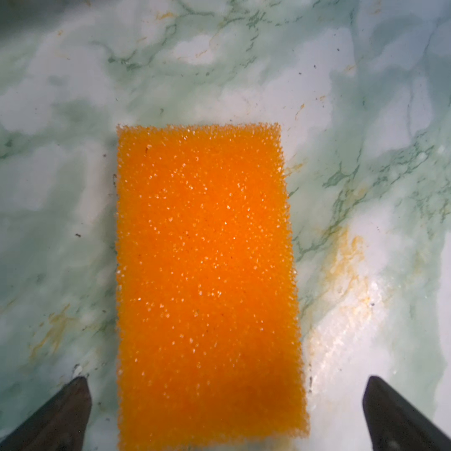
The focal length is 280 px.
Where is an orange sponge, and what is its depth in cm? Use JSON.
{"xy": [205, 288], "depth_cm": 10.8}
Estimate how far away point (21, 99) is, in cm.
13.2
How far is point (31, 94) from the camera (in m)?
0.133
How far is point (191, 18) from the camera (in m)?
0.150
